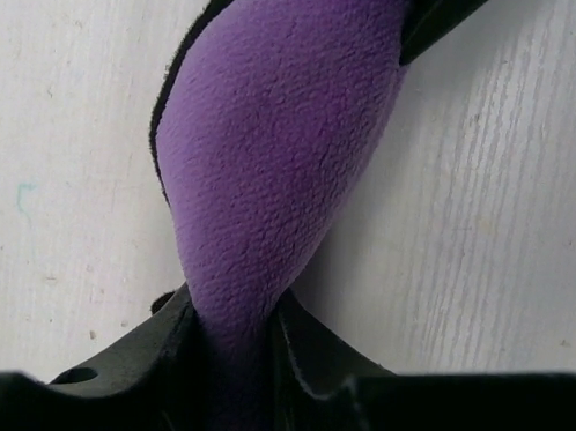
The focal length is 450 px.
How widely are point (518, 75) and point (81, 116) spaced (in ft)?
0.525

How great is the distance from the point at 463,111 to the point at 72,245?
0.517 ft

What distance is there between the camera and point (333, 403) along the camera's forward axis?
40 millimetres

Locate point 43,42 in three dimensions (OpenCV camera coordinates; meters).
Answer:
(-0.099, -0.070, 0.175)

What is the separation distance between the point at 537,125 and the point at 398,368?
95 mm

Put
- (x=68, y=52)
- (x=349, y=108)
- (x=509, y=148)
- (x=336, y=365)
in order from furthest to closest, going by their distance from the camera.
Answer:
(x=68, y=52)
(x=509, y=148)
(x=349, y=108)
(x=336, y=365)

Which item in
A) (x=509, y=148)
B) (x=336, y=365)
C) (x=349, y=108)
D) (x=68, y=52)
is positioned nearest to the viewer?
(x=336, y=365)

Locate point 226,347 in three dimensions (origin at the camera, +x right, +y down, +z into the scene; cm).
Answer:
(-1.5, 3.1, 10.7)

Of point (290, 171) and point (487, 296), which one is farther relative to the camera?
point (487, 296)

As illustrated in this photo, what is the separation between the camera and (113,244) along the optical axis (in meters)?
0.178

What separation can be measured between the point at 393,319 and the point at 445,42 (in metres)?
0.097

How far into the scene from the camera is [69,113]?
17.6 centimetres

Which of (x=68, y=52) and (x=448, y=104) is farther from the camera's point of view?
(x=68, y=52)

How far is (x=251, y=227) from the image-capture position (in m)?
0.102

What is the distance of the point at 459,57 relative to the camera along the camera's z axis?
15.0 cm

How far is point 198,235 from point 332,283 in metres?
0.074

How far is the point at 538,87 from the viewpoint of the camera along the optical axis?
148 mm

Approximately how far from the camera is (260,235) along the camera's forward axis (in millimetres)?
102

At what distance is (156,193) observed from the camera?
0.567 feet

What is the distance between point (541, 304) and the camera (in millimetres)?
154

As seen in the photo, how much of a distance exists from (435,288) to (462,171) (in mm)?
41

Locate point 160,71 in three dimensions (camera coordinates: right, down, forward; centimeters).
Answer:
(-4.9, -5.5, 16.8)

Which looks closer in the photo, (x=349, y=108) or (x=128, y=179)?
(x=349, y=108)
